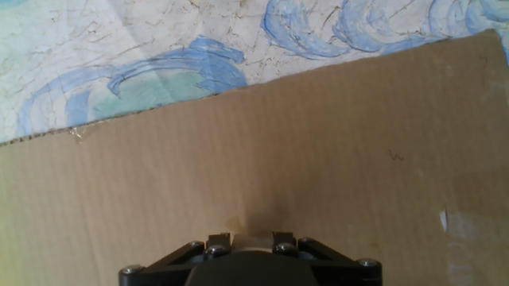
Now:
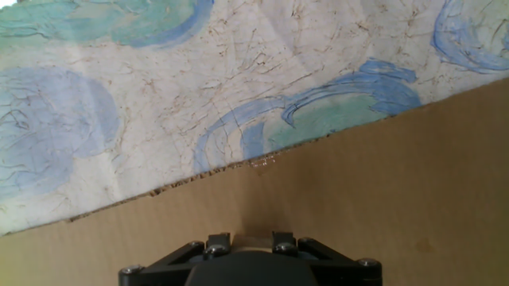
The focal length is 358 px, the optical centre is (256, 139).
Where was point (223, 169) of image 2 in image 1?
[43, 134]
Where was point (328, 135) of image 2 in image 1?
[152, 108]
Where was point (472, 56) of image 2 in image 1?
[301, 41]
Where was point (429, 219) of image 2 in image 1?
[242, 199]
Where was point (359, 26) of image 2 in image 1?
[191, 3]
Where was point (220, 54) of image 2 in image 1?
[52, 20]
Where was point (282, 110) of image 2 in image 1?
[109, 80]
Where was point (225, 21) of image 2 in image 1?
out of view
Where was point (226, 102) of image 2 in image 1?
[53, 67]
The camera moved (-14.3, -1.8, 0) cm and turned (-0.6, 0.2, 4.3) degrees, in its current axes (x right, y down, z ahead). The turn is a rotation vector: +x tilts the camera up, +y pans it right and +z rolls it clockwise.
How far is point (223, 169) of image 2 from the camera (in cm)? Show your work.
Same point in image 1: (43, 134)
Lens distortion: small
With the camera's turn undone = (43, 134) rotated by (0.6, -0.2, -4.3) degrees = (41, 146)
Parallax in x = 41 − 223 = -182 px
Pixels from centre = 41 − 256 = -215 px
Depth = (focal length × move right − pixels from centre × move ahead) / parallax = (358 × (-14.3) − (-215) × 0) / (-182) = (-5119.4 − 0) / (-182) = -5119.4 / (-182) = 28.1 cm
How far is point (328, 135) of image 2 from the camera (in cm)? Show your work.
Same point in image 1: (152, 108)
Lens distortion: small
With the camera's turn undone = (152, 108) rotated by (0.6, -0.2, -4.3) degrees = (148, 112)
Parallax in x = 148 − 328 = -180 px
Pixels from centre = 148 − 256 = -108 px
Depth = (focal length × move right − pixels from centre × move ahead) / parallax = (358 × (-14.3) − (-108) × 0) / (-180) = (-5119.4 − 0) / (-180) = -5119.4 / (-180) = 28.4 cm
